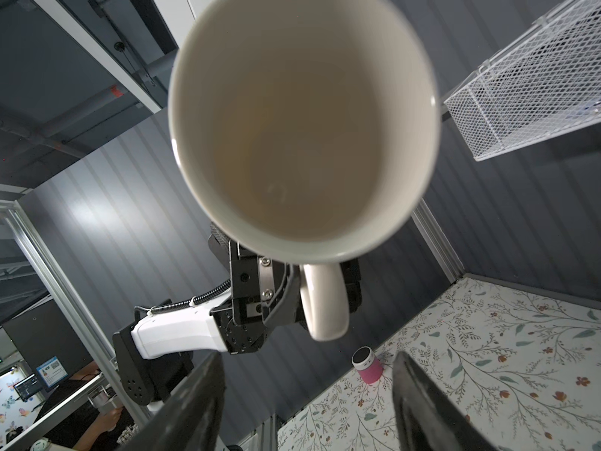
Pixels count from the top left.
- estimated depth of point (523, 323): 20.0 in
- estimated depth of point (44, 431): 30.9 in
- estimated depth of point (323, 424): 24.5 in
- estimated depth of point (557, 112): 11.0 in
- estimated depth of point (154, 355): 15.0 in
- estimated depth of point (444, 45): 18.2 in
